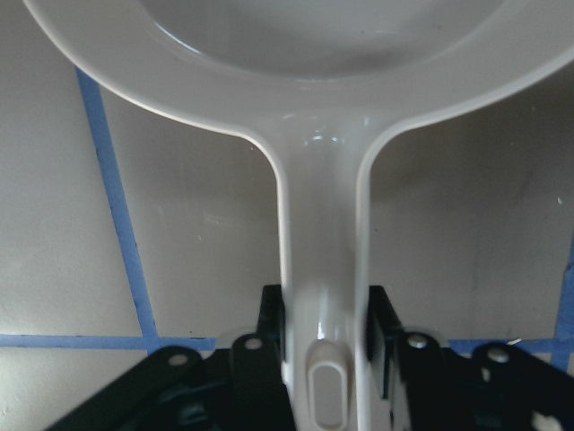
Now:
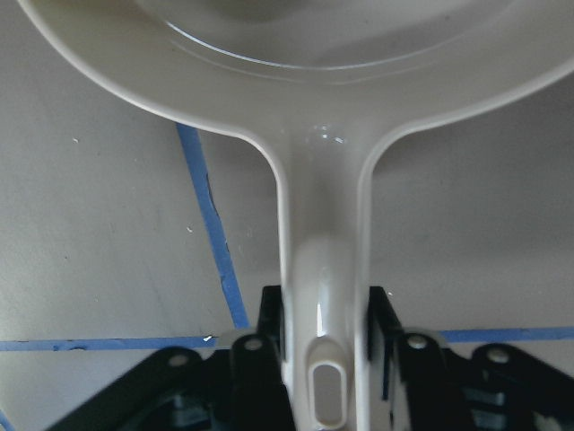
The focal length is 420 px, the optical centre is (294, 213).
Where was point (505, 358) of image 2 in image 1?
on the gripper
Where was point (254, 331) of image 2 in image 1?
on the gripper
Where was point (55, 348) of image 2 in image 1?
hidden
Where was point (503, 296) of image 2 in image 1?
out of view
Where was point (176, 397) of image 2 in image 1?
on the gripper
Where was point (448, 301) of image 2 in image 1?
out of view
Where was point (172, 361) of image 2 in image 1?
on the gripper
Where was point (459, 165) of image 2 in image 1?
out of view
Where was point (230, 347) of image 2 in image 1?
on the gripper
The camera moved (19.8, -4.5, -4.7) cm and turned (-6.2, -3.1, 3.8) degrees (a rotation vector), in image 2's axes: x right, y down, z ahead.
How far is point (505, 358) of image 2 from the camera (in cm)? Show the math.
Match in image 1: it moves with the camera, so can't triangulate
Estimated depth ≈ 10.2 cm
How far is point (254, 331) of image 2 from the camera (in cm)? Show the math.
Match in image 1: it moves with the camera, so can't triangulate
Estimated depth ≈ 11.9 cm
